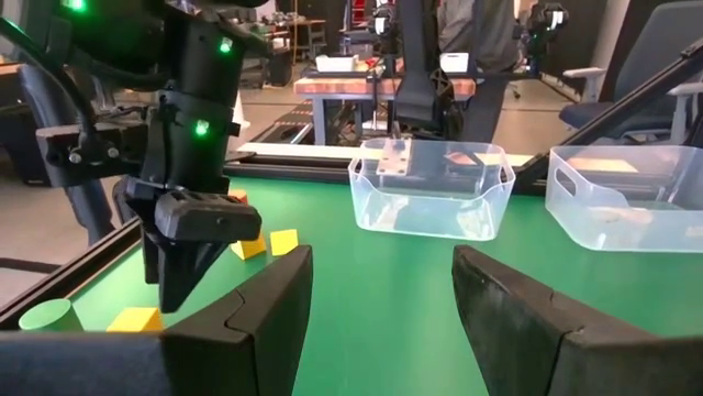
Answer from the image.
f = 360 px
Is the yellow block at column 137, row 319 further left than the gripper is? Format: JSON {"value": true}
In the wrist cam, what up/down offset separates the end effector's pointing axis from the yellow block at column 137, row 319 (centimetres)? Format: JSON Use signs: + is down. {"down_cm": 13.4}
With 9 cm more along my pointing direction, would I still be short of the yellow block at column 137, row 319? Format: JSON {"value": true}
